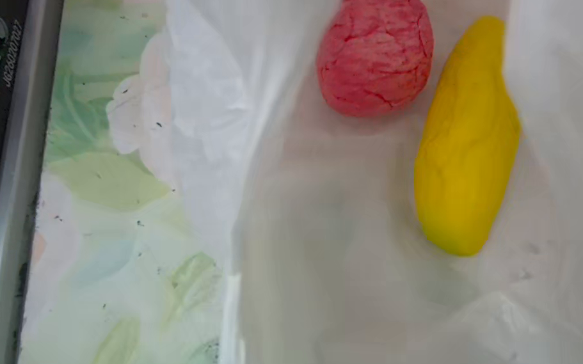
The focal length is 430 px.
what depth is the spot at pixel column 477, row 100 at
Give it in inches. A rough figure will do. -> 8 in
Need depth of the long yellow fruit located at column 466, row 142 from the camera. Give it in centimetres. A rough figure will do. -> 20 cm
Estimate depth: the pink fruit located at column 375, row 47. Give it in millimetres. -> 211 mm
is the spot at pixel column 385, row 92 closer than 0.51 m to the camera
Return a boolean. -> True
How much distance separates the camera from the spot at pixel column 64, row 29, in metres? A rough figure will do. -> 0.31 m
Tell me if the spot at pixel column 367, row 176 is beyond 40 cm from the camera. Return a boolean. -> False
